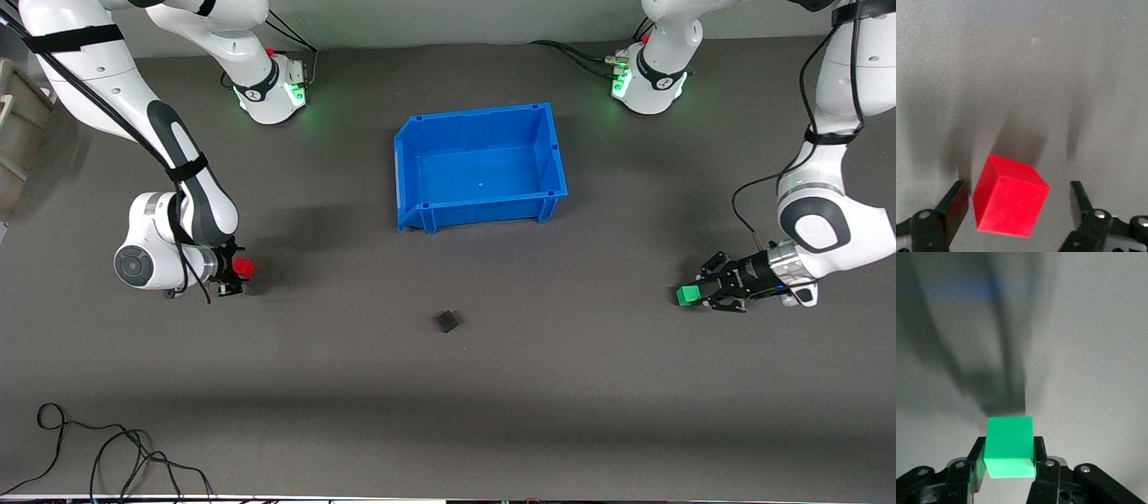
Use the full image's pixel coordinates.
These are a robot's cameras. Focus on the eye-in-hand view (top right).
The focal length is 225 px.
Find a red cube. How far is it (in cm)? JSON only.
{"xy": [1010, 199], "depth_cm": 12.2}
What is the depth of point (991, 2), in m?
0.14
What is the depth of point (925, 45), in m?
0.13
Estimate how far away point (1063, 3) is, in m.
0.15
